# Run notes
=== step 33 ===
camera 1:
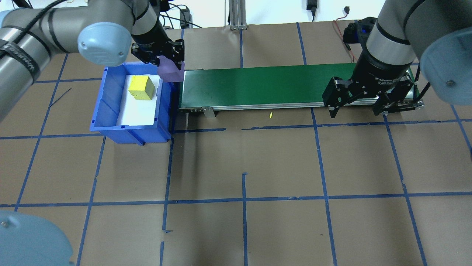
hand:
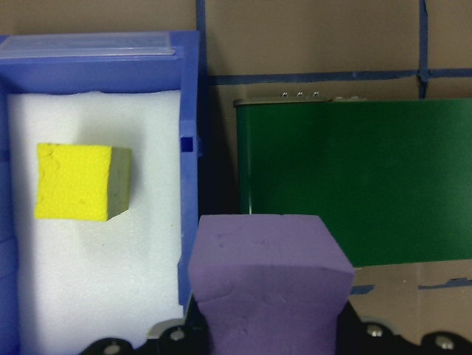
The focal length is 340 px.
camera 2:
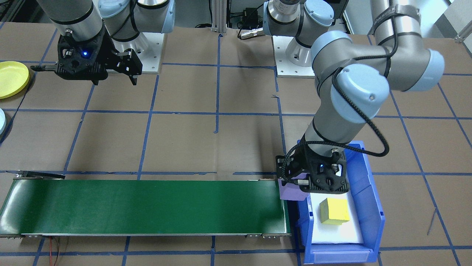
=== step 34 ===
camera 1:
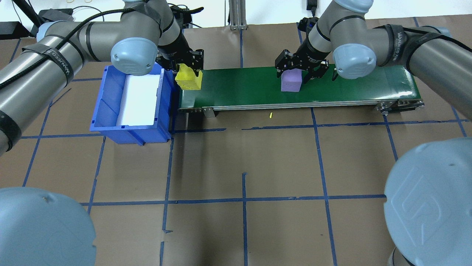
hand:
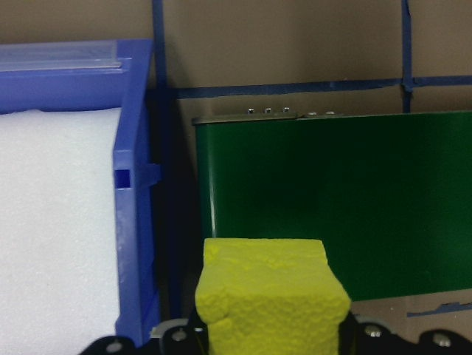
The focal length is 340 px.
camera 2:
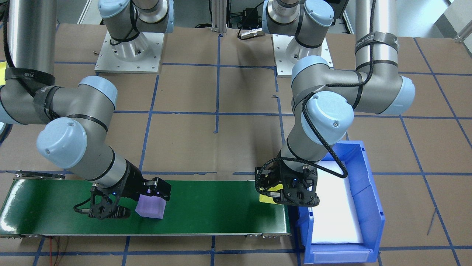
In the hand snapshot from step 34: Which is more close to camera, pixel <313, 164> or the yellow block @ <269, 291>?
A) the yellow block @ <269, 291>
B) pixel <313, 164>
A

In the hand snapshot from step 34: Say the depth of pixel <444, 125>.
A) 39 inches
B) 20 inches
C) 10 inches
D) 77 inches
C

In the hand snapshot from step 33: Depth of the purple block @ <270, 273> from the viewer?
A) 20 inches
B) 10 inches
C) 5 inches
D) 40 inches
C

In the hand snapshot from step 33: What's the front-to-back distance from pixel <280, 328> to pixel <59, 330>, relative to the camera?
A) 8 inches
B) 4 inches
A

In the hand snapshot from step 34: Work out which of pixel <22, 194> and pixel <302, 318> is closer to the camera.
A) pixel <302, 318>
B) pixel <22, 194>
A

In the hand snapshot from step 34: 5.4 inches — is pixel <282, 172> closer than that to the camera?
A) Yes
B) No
B

